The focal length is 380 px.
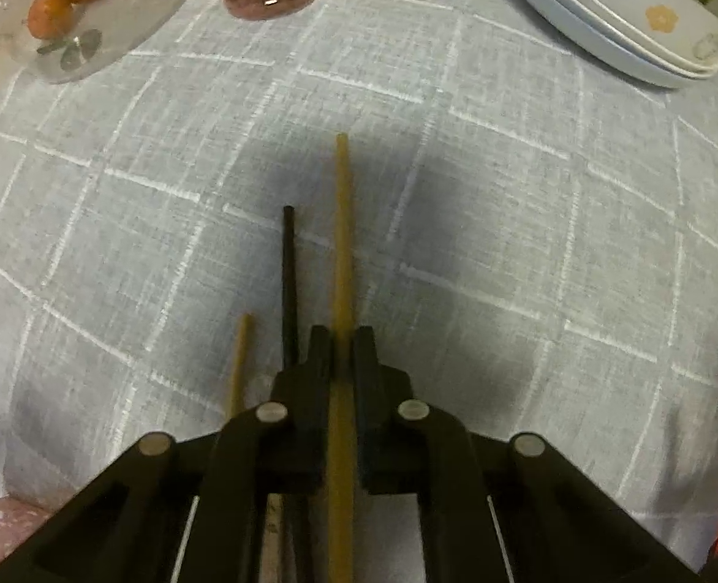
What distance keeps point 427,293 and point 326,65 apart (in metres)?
0.110

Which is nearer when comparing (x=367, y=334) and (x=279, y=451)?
(x=279, y=451)

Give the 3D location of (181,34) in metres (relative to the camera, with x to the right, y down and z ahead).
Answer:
(-0.096, -0.137, 0.152)

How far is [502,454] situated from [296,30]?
191 mm

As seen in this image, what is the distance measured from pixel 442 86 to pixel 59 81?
0.226m

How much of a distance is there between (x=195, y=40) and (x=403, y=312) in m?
0.171

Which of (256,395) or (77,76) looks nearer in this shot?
(256,395)

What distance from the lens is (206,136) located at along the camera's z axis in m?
0.141

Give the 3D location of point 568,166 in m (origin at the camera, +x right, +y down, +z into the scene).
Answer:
(0.093, -0.052, 0.140)

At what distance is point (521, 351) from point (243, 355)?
100 mm

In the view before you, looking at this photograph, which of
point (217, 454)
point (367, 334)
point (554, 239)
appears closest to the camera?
point (217, 454)

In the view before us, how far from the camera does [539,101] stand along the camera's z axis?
145mm

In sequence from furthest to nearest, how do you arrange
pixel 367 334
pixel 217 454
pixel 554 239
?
pixel 554 239, pixel 367 334, pixel 217 454

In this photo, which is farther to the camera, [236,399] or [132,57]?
[132,57]

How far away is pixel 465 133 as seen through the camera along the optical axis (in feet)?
0.465

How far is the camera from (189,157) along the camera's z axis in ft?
0.458

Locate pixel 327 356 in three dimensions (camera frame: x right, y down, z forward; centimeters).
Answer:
(-0.9, 1.8, 10.5)

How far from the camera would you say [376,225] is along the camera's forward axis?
5.34 inches

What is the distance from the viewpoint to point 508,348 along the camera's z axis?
12.9cm

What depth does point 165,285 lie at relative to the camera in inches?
5.18

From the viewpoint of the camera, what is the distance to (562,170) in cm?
13.9

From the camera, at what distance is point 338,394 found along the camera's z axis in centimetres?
12.0

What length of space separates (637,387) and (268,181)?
17.8 centimetres
